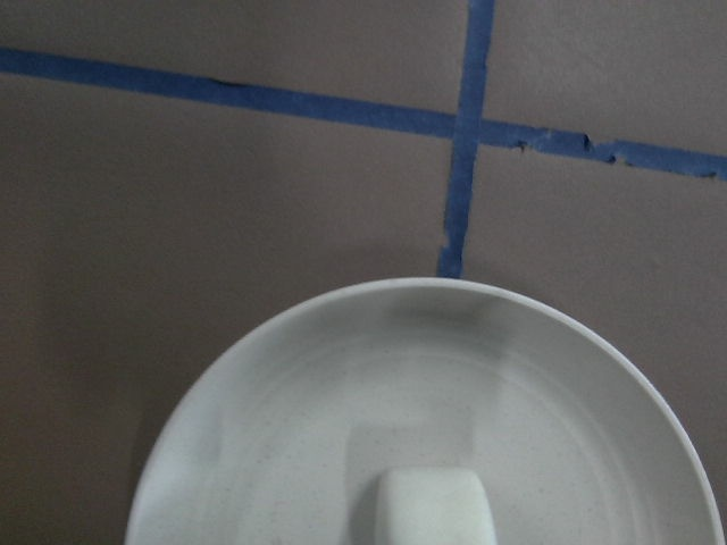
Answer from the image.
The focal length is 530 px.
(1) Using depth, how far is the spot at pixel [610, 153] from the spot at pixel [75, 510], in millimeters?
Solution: Around 248 mm.
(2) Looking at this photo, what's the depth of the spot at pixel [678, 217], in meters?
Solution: About 0.208 m.
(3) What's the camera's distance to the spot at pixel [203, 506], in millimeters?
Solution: 188 mm, roughly.
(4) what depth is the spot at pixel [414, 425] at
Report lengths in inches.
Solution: 7.8 in from the camera.
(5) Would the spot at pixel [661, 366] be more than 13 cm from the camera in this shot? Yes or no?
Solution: yes
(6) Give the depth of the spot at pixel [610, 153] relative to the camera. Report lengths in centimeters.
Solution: Estimated at 20.9 cm.
